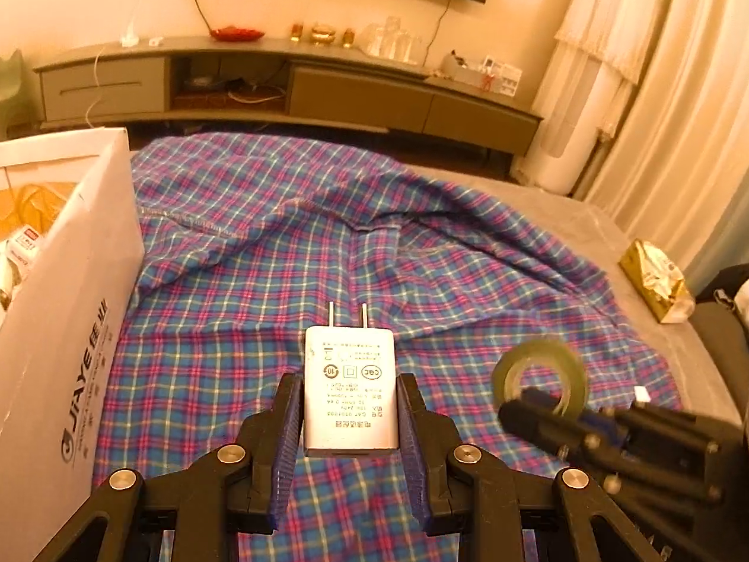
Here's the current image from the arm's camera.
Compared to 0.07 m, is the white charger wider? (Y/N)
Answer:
N
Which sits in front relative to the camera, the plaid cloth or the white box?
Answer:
the white box
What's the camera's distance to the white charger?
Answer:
0.112 m
